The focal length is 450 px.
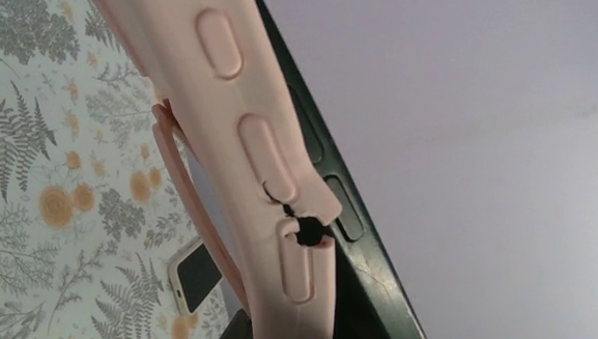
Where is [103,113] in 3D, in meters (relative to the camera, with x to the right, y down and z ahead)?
(-0.228, -0.065, 0.514)

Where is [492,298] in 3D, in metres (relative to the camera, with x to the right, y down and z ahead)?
(0.303, 0.201, 0.711)

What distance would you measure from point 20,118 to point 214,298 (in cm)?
40.3

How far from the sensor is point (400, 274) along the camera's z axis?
2.398 feet

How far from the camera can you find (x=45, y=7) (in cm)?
45.4

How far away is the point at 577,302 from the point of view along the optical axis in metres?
0.689

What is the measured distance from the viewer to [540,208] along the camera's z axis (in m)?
0.677

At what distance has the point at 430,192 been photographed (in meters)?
0.701

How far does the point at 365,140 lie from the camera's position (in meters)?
0.706

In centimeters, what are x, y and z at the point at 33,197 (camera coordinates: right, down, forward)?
(-23.8, 2.5, 39.2)

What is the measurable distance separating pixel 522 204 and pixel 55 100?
2.101 feet

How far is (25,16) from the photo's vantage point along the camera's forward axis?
0.424 metres

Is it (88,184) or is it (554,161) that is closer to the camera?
(88,184)

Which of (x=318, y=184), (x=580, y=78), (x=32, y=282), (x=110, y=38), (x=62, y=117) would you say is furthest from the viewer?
(x=580, y=78)

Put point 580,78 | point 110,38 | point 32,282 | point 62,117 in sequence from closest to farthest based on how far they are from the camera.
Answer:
point 32,282 → point 62,117 → point 110,38 → point 580,78

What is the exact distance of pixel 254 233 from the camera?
2.50 inches

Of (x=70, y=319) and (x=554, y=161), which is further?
(x=554, y=161)

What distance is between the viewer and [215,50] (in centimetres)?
5.6

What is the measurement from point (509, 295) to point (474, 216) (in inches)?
5.46

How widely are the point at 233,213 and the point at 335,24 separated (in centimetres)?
66.6

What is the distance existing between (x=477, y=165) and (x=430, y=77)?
150 millimetres

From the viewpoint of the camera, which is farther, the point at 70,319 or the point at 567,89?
the point at 567,89

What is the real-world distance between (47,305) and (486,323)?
24.82 inches
